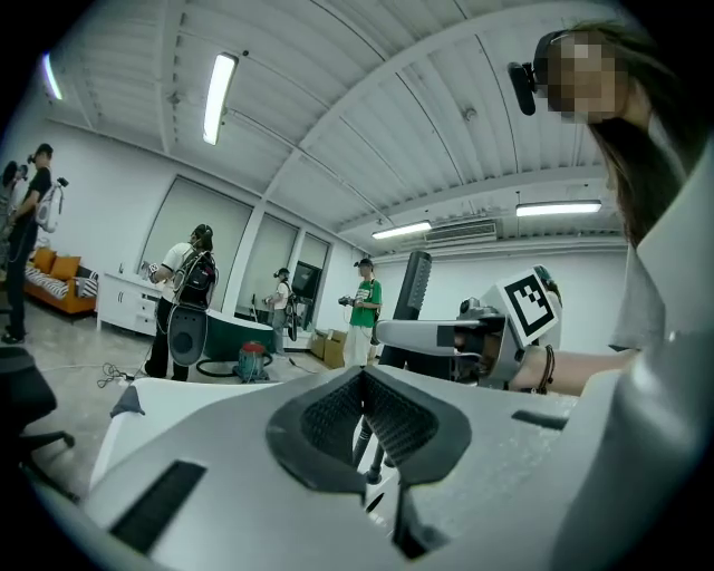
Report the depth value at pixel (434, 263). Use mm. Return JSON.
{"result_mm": 3638}
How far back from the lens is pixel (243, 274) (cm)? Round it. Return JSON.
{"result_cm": 262}
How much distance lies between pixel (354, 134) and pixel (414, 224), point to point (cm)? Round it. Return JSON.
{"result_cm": 162}
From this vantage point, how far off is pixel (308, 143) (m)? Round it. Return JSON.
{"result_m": 1.53}
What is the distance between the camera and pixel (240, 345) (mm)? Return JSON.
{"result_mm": 2037}
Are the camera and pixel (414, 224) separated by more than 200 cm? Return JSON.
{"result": true}
